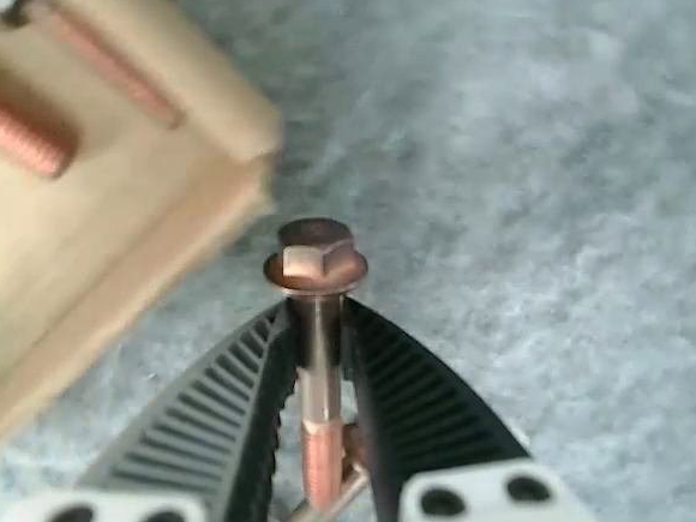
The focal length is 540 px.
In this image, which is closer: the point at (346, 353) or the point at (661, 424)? The point at (346, 353) is nearer.
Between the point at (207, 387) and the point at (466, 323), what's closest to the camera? Looks like the point at (207, 387).
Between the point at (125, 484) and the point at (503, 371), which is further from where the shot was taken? Looks like the point at (503, 371).
